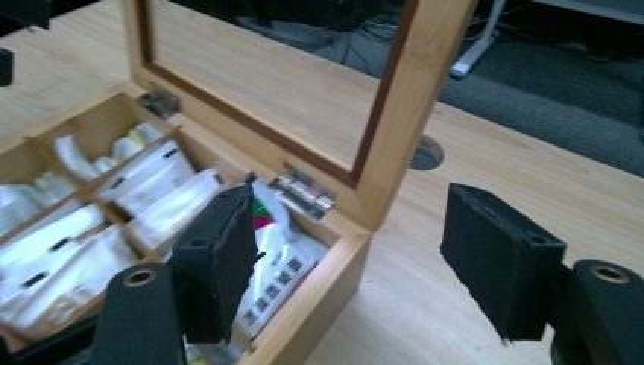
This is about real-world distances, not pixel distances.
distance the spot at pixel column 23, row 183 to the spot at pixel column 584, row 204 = 432 millimeters
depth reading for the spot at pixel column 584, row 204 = 279 millimeters
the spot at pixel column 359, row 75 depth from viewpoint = 398 millimeters
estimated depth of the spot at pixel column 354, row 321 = 217 millimeters
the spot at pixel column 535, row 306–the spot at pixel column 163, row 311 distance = 75 millimeters
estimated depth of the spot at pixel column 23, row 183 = 223 millimeters
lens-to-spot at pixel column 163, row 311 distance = 56 millimeters
